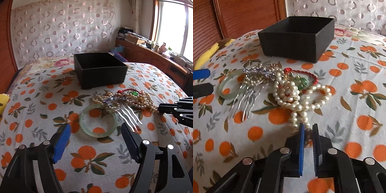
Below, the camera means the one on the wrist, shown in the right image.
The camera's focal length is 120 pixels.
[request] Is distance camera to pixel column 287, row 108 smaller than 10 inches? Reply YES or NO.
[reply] YES
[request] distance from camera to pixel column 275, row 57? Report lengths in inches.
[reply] 9.6
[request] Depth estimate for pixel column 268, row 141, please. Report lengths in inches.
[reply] 5.1
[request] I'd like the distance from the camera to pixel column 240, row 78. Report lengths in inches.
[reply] 8.6
